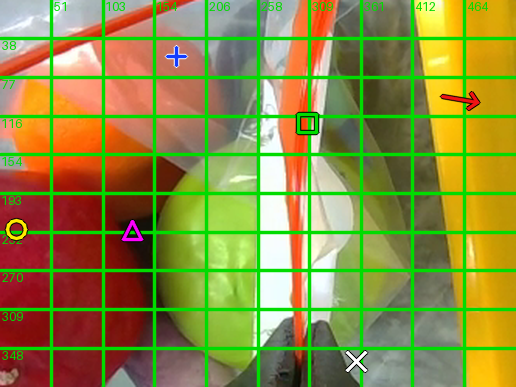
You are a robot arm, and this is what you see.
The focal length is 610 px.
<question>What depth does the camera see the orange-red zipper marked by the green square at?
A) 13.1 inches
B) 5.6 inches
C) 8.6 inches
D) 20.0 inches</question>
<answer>B</answer>
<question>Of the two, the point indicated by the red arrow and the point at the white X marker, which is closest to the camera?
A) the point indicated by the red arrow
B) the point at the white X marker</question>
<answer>A</answer>
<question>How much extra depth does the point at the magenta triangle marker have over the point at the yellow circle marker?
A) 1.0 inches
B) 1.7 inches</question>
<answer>B</answer>
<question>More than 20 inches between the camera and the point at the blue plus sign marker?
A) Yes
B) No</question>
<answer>B</answer>
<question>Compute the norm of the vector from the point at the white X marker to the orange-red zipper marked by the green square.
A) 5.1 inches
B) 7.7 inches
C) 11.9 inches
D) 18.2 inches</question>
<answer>B</answer>
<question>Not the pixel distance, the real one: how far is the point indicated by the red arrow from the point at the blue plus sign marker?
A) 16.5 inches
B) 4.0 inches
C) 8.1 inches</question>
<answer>B</answer>
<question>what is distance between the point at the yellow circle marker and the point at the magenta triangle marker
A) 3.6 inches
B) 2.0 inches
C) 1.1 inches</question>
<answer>B</answer>
